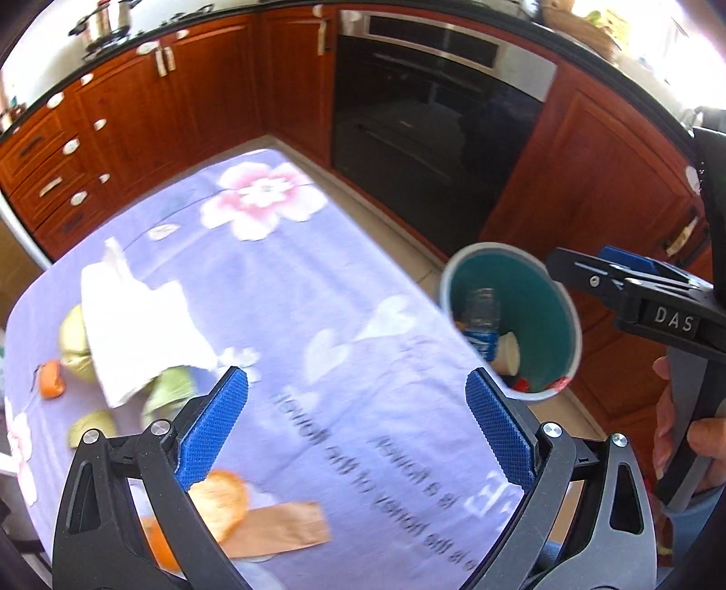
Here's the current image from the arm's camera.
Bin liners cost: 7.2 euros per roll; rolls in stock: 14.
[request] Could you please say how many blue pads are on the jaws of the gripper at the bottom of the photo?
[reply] Two blue pads
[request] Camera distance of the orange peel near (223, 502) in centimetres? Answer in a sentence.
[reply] I'd estimate 13.8 centimetres.
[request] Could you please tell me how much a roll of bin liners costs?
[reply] 7.2 euros
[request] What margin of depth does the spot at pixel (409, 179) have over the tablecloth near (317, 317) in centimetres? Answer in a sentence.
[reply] It's 49.3 centimetres farther away.
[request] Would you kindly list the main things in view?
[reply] A table with a flowered purple cloth, a crumpled white tissue, orange and green scraps, a brown paper slip, a bin with rubbish in it, wooden cabinets, an oven and a second gripper held by a person.
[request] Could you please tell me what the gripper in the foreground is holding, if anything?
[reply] Nothing, its jaws are empty
